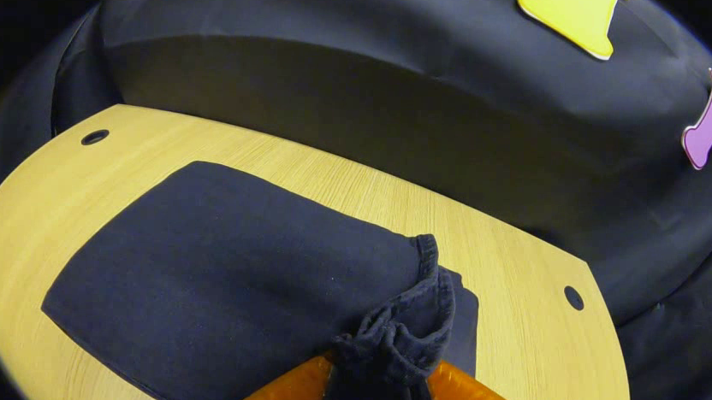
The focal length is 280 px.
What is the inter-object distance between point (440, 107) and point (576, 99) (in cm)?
19.1

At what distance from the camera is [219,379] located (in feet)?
0.372

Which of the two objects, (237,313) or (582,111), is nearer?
(237,313)

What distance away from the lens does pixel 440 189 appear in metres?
0.412

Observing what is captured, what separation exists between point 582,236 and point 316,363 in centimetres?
51.5

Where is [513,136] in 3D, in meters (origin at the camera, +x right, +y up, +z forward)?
(0.206, 0.107, 0.318)

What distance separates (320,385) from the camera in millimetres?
94

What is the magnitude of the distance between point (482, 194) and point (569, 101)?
218 millimetres

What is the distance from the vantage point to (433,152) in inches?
14.56

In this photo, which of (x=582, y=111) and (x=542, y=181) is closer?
(x=582, y=111)

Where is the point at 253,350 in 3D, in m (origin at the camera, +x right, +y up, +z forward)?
(-0.067, -0.102, 0.137)

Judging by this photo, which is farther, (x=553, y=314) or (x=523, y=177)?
(x=523, y=177)

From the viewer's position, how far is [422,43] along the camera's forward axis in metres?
0.268

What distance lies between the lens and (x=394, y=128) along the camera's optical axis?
357mm

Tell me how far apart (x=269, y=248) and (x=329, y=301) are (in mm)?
69

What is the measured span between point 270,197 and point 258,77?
8.26 inches

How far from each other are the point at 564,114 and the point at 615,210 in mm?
234

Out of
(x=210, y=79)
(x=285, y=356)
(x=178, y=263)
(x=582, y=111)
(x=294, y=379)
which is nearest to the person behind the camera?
(x=294, y=379)

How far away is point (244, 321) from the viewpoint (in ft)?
0.502

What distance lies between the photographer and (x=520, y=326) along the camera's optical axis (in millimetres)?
237

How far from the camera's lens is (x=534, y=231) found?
1.333 feet

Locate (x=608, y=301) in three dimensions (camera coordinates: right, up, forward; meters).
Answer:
(0.506, -0.203, 0.335)

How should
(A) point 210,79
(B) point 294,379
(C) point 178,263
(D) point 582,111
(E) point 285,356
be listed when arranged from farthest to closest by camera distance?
(A) point 210,79, (D) point 582,111, (C) point 178,263, (E) point 285,356, (B) point 294,379
